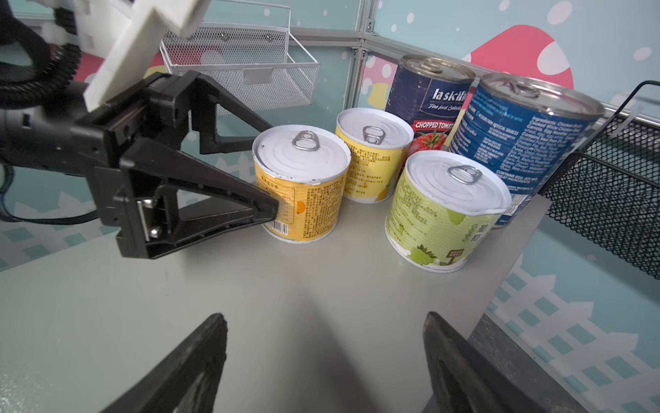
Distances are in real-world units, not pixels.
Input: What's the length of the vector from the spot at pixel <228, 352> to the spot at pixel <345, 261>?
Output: 0.095 meters.
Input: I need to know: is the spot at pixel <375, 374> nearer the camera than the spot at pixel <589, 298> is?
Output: Yes.
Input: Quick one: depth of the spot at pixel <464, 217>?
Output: 0.149 meters.
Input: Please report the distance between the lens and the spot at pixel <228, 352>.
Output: 0.130 meters.
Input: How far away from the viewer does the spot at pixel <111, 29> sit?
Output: 0.113 meters.
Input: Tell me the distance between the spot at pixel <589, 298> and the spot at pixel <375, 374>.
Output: 0.544 meters.
